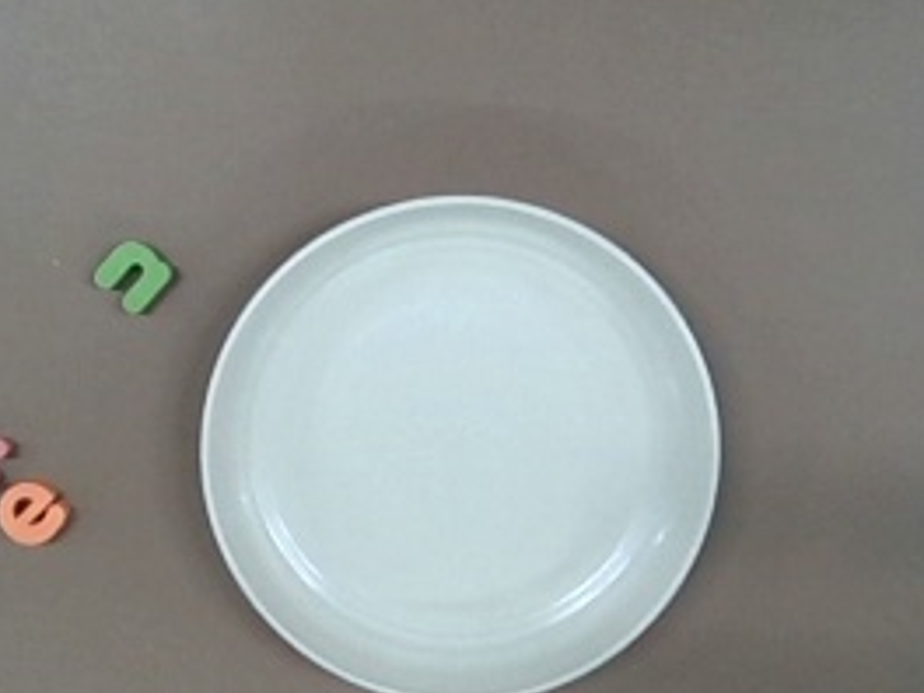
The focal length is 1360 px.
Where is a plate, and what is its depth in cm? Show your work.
Position in the image: (463, 404)
Edges: (204, 449), (719, 449)
Size in the image = 719 − 204 = 515 px
Real size ≈ 19.8 cm
Depth = focal length × real size ÷ size in the image = 1360 × 19.8 ÷ 515 = 52.3 cm
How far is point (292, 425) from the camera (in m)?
0.533
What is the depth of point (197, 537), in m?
0.548
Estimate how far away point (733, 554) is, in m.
0.548
